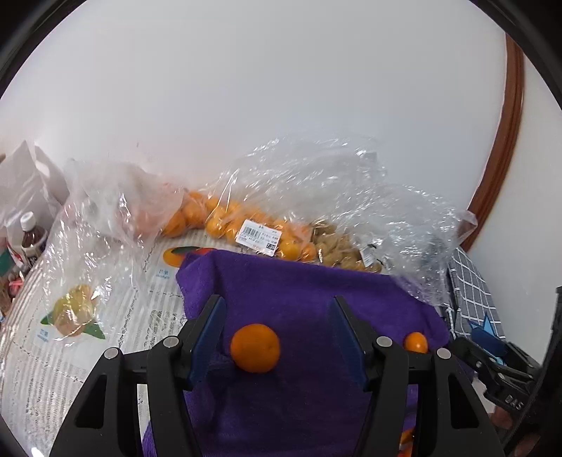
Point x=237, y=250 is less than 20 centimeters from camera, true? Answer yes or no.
no

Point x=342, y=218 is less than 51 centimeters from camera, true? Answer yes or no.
yes

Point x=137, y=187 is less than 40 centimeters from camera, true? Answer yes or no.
yes

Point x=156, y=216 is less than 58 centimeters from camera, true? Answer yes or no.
yes

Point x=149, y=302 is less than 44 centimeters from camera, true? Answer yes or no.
yes

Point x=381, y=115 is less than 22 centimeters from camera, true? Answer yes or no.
no

